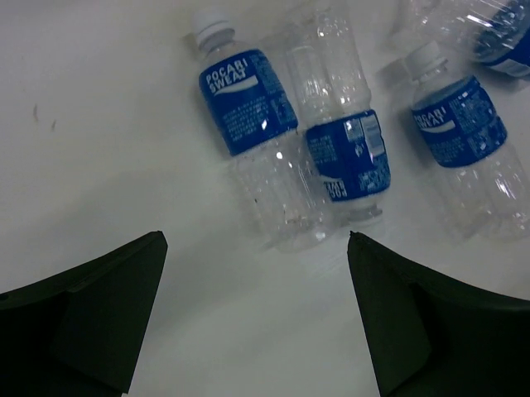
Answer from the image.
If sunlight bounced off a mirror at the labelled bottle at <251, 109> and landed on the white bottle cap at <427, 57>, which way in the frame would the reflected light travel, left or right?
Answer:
right
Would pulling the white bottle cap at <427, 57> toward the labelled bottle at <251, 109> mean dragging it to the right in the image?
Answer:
no
